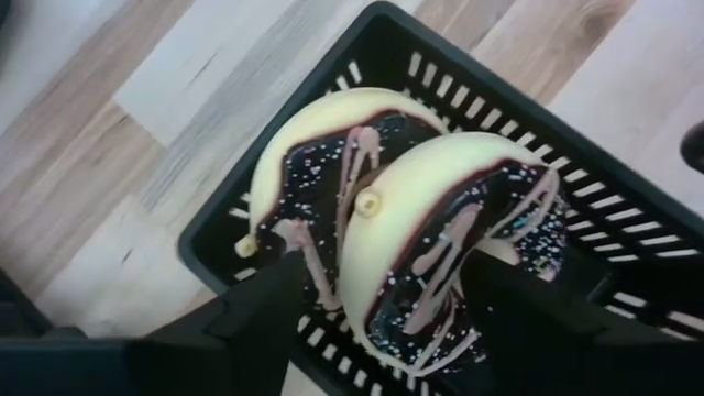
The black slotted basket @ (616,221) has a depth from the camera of 12.3 centimetres.
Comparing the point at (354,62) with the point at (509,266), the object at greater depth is the point at (354,62).
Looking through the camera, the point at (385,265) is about 9.1 centimetres away.
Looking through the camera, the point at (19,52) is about 19.8 centimetres away.
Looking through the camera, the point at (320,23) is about 18.3 centimetres away.
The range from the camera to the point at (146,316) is 17.7 centimetres.
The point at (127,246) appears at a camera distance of 18.2 centimetres.
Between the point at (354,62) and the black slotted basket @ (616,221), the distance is 10.7 centimetres.
